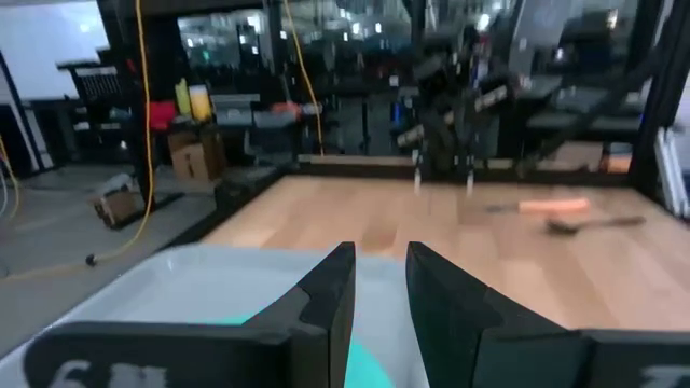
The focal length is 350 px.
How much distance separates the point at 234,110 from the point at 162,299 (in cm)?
211.5

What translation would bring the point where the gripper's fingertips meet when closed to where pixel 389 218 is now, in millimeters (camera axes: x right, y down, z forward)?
(63, 18, 502)

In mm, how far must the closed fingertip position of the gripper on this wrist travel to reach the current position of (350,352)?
228

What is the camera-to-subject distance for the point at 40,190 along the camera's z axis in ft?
13.12

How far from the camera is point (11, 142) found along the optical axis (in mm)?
4072

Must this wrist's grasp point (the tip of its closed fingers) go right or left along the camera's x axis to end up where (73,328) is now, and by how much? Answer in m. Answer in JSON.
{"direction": "left", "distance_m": 0.038}

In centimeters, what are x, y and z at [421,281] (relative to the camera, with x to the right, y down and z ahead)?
(1.8, 2.1, 8.8)

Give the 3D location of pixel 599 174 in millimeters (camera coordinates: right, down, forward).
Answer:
(534, -48, 732)

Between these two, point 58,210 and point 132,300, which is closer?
point 132,300

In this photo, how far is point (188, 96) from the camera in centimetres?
270.1

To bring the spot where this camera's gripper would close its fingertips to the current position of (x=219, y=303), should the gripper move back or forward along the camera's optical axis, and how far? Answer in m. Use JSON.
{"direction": "forward", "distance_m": 0.294}

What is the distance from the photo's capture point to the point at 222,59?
12.506ft

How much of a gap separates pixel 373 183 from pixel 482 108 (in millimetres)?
330

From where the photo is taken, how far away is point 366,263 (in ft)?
1.44

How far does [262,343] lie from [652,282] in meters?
0.53

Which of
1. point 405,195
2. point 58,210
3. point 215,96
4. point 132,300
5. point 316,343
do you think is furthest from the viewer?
point 58,210

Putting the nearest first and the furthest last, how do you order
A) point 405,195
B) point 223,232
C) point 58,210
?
point 223,232 < point 405,195 < point 58,210

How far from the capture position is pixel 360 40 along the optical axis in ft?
11.79

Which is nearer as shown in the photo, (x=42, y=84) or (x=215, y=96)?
(x=215, y=96)

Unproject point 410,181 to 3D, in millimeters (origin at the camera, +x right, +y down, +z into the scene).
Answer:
(143, -35, 803)

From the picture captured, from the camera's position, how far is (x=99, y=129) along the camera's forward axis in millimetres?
2547

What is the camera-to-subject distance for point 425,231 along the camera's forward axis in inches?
22.10

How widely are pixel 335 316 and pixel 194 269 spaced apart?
460 mm

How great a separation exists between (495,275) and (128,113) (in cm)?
268.0

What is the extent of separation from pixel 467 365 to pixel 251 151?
12.649 feet

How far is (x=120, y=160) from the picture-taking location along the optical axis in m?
4.41

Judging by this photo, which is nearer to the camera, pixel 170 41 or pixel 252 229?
pixel 252 229
